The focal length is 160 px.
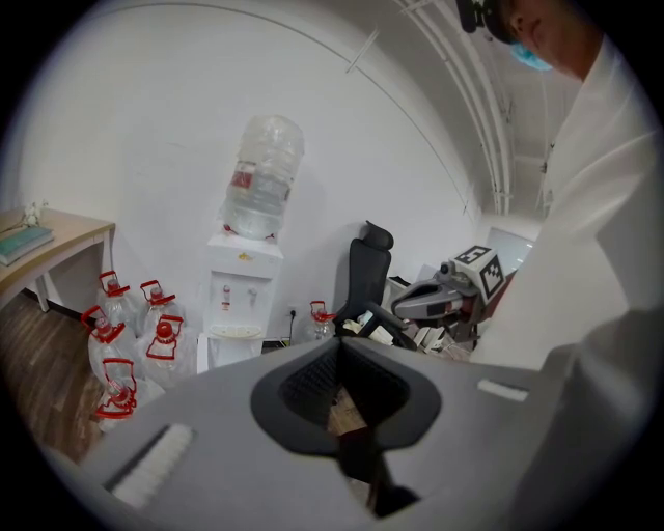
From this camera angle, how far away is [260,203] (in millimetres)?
540

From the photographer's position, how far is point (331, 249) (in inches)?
42.00

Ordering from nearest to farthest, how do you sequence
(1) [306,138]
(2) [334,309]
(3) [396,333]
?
(1) [306,138]
(3) [396,333]
(2) [334,309]

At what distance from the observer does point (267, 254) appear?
1.902 feet

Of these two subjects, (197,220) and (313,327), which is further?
(313,327)

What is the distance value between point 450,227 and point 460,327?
227.5cm

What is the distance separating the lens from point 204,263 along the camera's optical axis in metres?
0.474

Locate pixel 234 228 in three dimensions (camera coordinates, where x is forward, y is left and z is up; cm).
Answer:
(55.6, 38.8, 14.1)

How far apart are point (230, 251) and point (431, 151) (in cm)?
187.8

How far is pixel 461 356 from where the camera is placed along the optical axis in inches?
67.93

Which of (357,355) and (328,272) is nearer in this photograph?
(357,355)

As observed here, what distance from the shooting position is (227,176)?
62.6 centimetres

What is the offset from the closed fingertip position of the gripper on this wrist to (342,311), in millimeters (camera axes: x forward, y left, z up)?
(876, -59, -255)

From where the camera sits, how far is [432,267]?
1335 mm

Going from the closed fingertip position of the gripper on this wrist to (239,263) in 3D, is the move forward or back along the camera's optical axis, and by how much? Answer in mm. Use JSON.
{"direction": "forward", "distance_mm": 426}

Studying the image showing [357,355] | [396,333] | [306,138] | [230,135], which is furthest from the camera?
[396,333]

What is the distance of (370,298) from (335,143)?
109.3cm

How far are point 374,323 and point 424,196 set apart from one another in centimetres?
136.8

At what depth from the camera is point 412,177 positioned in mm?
1208

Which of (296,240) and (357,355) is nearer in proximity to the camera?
(357,355)

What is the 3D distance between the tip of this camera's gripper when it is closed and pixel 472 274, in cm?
21.6

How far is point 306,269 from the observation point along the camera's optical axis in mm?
1027

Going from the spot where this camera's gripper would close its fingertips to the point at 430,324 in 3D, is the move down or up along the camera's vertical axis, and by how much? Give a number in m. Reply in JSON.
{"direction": "down", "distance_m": 0.052}

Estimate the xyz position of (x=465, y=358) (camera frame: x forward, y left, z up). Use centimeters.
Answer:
(169.8, -197.3, -140.6)

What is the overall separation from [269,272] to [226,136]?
709 mm

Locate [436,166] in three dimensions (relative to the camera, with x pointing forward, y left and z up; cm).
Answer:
(132.5, -110.1, 104.1)

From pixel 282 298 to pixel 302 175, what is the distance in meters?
0.777
